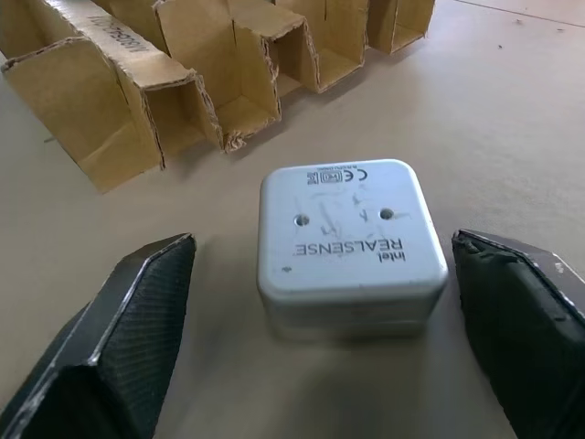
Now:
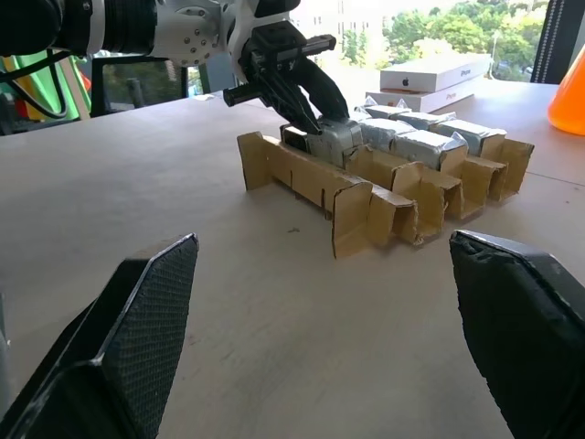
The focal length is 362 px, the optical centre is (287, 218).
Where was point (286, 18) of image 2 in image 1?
out of view
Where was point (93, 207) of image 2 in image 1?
out of view
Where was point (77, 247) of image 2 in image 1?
out of view
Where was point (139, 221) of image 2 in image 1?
out of view
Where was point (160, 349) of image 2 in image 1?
on the gripper
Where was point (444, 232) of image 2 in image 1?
[295, 119]
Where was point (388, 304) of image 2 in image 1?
hidden
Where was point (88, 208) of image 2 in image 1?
out of view
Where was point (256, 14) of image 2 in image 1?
out of view
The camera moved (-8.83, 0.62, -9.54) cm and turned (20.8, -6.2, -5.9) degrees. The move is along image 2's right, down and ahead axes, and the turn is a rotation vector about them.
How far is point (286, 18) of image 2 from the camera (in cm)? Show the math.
In image 1: out of view, so can't triangulate
Depth ~ 29.9 cm
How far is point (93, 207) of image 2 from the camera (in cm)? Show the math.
In image 1: out of view, so can't triangulate
Depth ~ 33.9 cm
